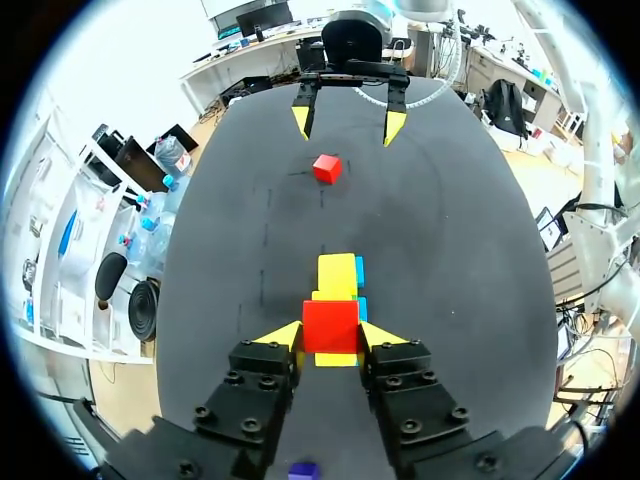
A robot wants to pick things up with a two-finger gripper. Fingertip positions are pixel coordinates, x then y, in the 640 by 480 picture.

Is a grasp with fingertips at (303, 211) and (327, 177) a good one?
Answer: No

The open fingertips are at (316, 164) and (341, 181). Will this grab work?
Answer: Yes

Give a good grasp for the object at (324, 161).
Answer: [[307, 173], [346, 177]]

